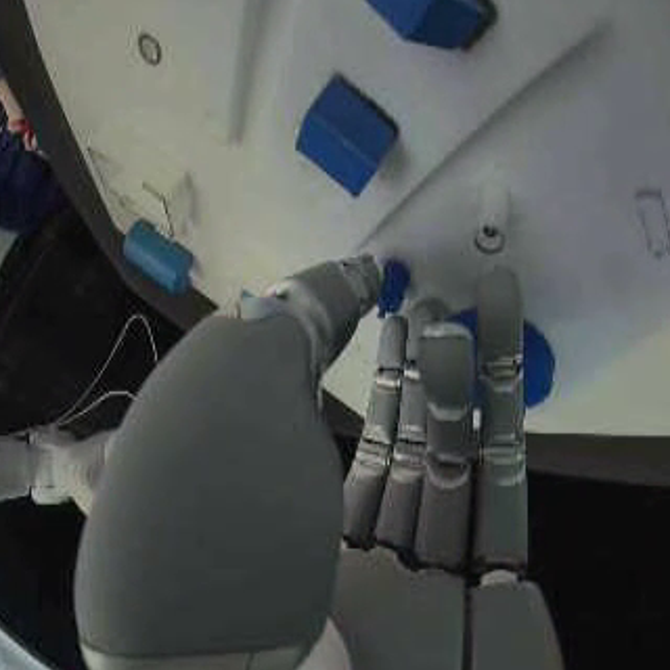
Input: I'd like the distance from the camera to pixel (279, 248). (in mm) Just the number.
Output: 160
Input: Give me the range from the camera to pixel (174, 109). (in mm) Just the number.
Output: 101
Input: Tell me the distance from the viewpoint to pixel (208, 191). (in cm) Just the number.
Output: 15.0
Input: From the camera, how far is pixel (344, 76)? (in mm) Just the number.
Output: 69
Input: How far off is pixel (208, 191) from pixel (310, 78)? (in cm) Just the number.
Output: 9.9
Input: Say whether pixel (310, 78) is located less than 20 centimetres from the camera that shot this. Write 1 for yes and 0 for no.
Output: 1
